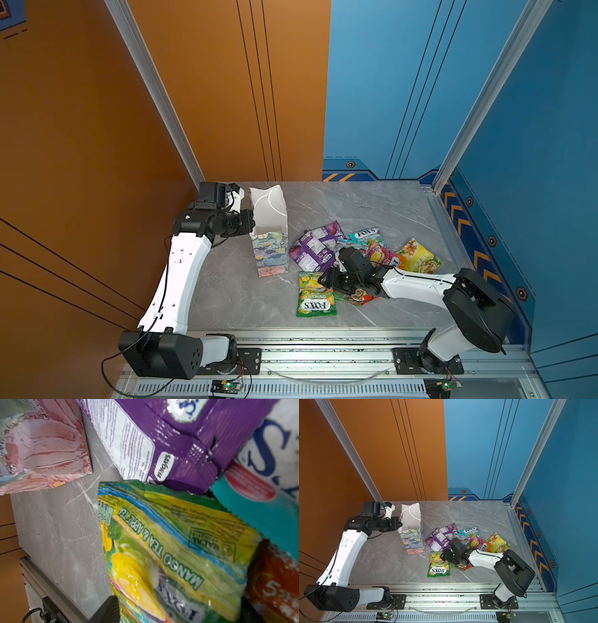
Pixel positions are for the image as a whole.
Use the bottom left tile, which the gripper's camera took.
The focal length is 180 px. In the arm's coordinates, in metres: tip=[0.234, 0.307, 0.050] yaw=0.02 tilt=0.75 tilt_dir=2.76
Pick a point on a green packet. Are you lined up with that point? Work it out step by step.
Green packet: at (174, 557)
Spot straight below the gripper: (173, 605)
Error right in the picture ≈ 0.005 m
Error up in the picture ≈ 0.028 m
Picture right, in the arm's axes = (cos(yaw), sin(yaw)) = (cos(0.02), sin(0.02)) = (1.000, 0.020)
Picture up, in the arm's axes = (-sin(yaw), cos(yaw)) = (-0.020, 1.000)
Move = error right × picture right + error up × picture up = 0.005 × (1.000, 0.020) + 0.028 × (-0.020, 1.000) = (0.004, 0.028) m
Target = tip + move = (0.234, 0.307) + (0.004, 0.028) = (0.238, 0.335) m
Distance to move = √(0.004² + 0.028²) = 0.028 m
Lined up (within 0.02 m)? 0.028 ≥ 0.02, so no
